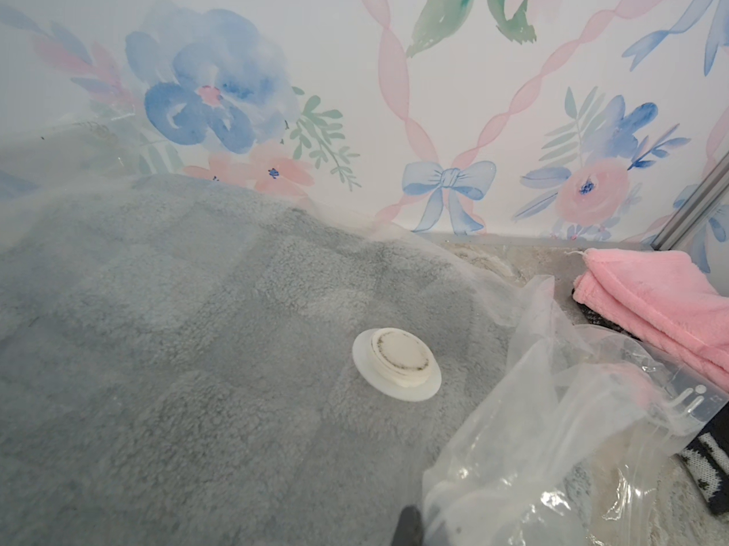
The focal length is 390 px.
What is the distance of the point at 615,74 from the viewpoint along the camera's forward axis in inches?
19.17

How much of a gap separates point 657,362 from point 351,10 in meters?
0.504

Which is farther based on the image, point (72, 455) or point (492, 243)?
point (492, 243)

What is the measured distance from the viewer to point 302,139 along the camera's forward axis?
492 millimetres

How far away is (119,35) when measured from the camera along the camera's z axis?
16.05 inches

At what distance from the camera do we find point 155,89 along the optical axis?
0.439 m

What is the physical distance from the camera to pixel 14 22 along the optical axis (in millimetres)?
395

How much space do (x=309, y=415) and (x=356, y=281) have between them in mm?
98

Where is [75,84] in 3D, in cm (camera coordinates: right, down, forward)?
(-26.8, -16.6, 42.9)

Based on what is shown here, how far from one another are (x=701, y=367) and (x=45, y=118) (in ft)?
2.425

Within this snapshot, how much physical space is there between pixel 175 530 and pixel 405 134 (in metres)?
0.453

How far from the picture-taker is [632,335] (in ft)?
1.486

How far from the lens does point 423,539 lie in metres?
0.076

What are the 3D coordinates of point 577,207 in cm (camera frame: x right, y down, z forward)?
(37.2, -10.6, 62.9)

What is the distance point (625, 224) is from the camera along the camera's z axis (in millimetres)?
676

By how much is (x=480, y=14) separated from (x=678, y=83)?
0.327 m

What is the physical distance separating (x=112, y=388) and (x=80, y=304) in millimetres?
54

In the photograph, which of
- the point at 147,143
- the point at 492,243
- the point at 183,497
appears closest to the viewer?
the point at 183,497

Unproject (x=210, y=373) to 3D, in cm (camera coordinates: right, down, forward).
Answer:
(-7.4, 4.8, 20.2)

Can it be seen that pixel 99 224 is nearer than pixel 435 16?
Yes

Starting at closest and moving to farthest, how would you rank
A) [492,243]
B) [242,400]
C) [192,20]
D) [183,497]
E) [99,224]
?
[183,497] → [242,400] → [99,224] → [192,20] → [492,243]

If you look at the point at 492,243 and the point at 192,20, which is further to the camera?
the point at 492,243

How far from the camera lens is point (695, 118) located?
54.5 cm
